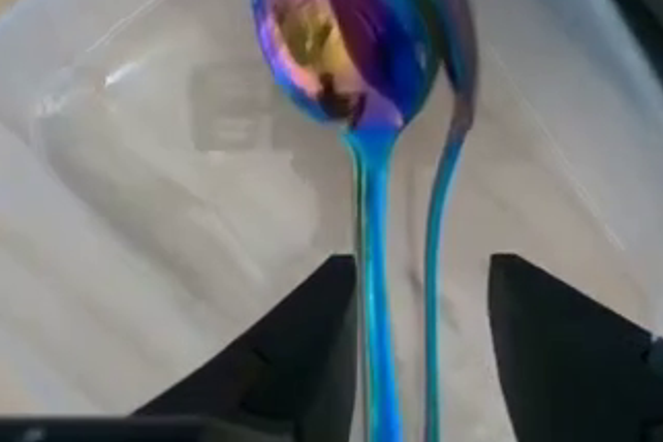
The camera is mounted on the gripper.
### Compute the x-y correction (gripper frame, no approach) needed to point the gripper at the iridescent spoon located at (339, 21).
Left: 1.8 cm; up: 3.2 cm

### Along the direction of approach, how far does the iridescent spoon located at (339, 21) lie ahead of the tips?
6.1 cm

